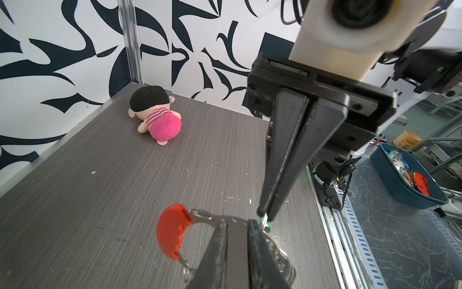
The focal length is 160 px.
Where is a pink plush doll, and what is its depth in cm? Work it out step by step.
Pixel: (150, 100)
Endpoints: (132, 95), (178, 132)
Size in the image = √((178 - 132)² + (132 - 95)²) = 59 px
True size ≈ 17.3 cm
Distance = focal length · true size / size in the image = 160 · 17.3 / 59 = 46.9 cm
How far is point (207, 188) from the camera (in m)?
0.432
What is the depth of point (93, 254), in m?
0.287
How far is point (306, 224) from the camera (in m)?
0.439
